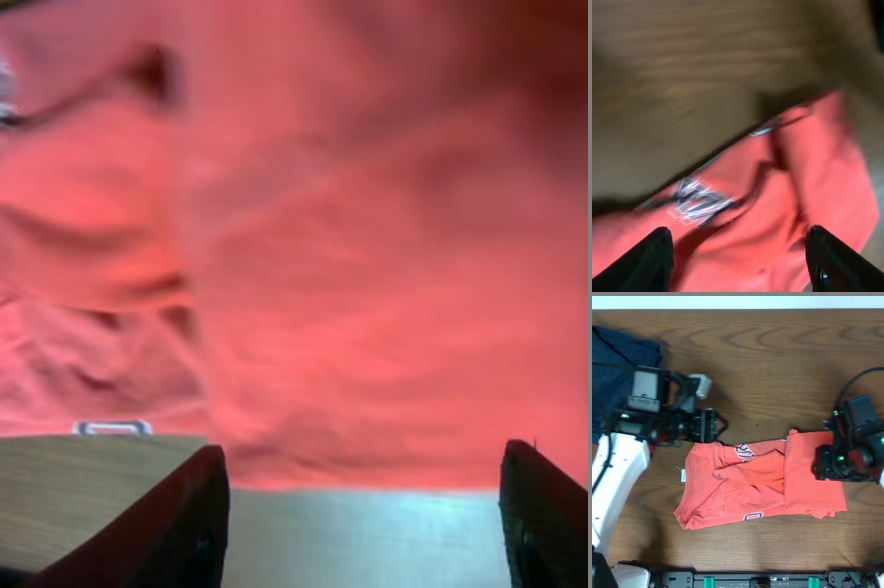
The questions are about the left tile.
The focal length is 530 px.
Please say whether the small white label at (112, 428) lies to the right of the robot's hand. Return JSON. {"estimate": false}
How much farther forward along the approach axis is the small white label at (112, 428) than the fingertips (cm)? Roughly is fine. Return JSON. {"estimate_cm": 13}
